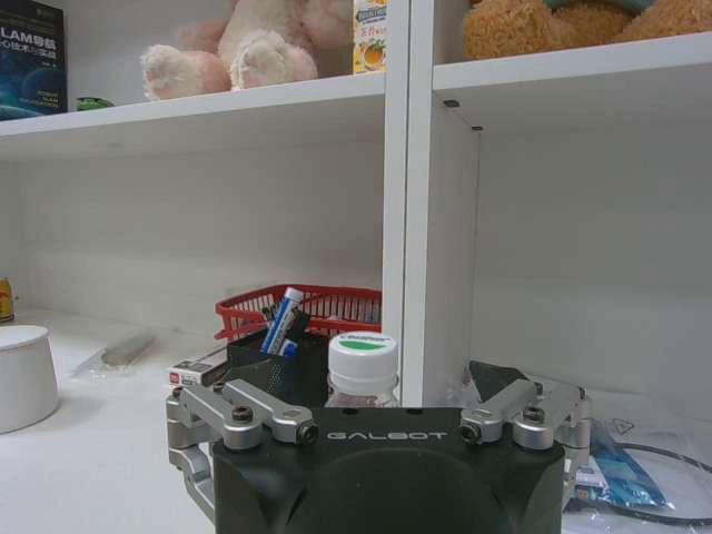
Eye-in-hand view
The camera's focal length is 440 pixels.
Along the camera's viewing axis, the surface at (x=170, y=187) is 0.770 meters out.
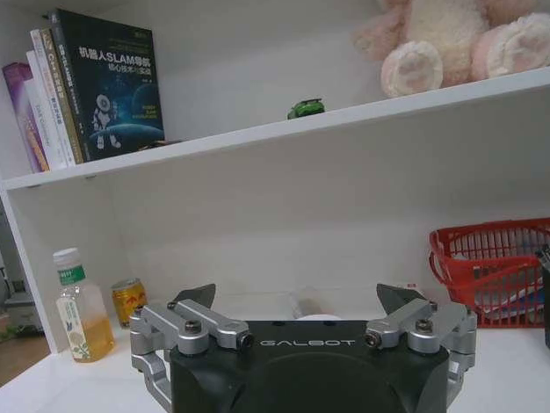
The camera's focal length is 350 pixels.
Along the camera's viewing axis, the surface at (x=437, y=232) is 0.627 meters out.
